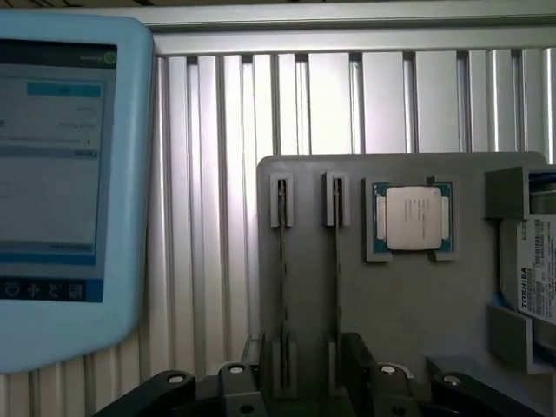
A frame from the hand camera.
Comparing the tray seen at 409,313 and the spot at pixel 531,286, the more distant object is the tray seen at 409,313.
